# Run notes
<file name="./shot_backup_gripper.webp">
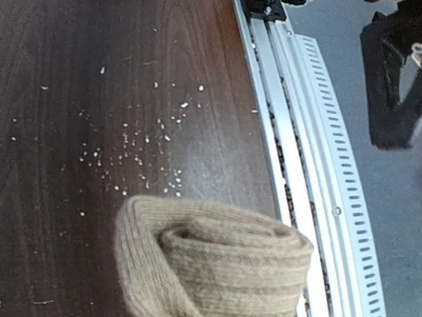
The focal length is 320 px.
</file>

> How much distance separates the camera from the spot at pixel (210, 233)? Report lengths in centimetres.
roughly 6.3 centimetres
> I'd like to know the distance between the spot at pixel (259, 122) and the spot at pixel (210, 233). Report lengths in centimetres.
roughly 32.7 centimetres
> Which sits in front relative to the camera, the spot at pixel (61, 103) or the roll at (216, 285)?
the roll at (216, 285)
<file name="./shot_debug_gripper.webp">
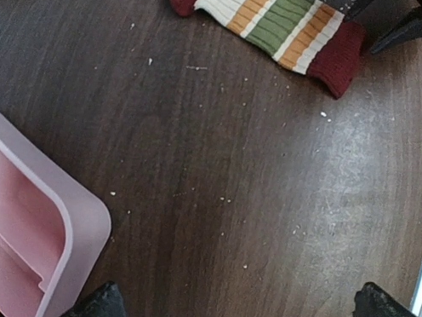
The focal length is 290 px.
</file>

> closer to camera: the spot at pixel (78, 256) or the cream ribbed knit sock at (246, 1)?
the spot at pixel (78, 256)
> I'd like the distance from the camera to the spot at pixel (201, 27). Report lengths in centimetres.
roughly 24.9 centimetres
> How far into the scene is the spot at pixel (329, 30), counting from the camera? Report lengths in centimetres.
roughly 23.2 centimetres
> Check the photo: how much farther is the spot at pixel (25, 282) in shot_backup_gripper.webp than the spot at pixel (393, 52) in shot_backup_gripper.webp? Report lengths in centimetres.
roughly 11.8 centimetres
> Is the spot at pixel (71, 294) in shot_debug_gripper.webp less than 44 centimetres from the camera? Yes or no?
yes
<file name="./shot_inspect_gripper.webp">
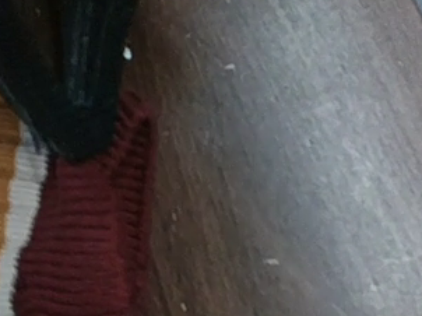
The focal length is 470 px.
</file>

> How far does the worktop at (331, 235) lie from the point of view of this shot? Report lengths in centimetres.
roughly 14.3 centimetres
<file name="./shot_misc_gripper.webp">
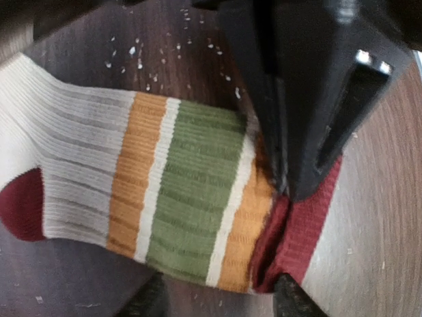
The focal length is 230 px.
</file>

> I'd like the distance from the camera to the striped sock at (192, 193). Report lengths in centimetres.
roughly 10.3 centimetres
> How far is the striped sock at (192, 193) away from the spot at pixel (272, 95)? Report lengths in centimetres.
roughly 5.6 centimetres
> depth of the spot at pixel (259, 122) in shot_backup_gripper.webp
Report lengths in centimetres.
roughly 37.9 centimetres
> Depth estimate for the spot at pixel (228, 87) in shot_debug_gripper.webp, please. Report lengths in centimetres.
roughly 24.0 centimetres
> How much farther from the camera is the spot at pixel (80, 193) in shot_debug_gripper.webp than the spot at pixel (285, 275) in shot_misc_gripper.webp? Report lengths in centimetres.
11.8 centimetres
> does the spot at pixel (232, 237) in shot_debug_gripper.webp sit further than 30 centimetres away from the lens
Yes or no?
no
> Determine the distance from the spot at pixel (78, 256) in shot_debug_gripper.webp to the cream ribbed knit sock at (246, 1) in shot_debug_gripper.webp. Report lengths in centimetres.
roughly 25.7 centimetres
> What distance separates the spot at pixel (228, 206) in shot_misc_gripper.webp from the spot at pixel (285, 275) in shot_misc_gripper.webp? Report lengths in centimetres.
roughly 4.0 centimetres
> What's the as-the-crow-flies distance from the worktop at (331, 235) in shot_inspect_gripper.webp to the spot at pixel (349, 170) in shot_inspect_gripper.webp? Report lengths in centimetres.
roughly 2.2 centimetres
